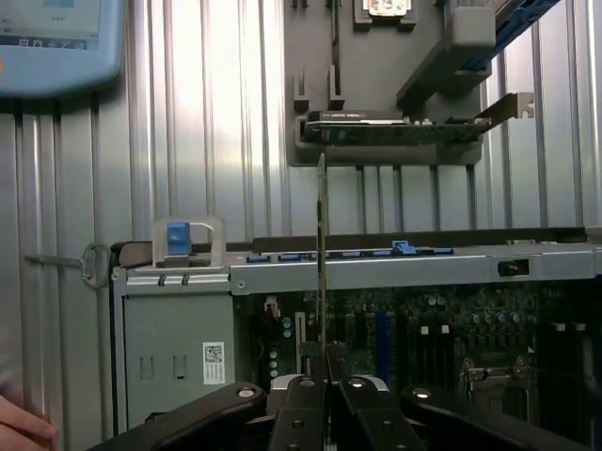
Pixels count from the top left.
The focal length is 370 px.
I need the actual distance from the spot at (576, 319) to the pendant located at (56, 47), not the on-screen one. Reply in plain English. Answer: Estimated: 57.9 centimeters.
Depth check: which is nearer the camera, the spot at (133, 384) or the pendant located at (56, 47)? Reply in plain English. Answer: Should be the spot at (133, 384).
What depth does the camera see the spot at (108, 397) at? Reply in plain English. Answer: Somewhere near 38.2 centimeters.
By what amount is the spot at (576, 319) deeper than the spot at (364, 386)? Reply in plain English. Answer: It's 26.5 centimeters deeper.
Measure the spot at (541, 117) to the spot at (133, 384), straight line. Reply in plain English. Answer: Looks like 45.9 centimeters.
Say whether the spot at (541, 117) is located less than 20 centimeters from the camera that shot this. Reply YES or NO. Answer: NO
